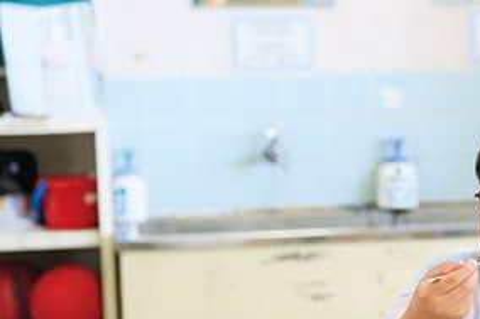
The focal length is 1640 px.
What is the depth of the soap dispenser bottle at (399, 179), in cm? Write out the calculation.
Opposite edges: (397, 138), (397, 210)
Physical size ~ 24.2 cm
Apparent size = 210 - 138 = 72 px
Depth = focal length * physical size / apparent size = 1640 * 24.2 / 72 = 551.2 cm
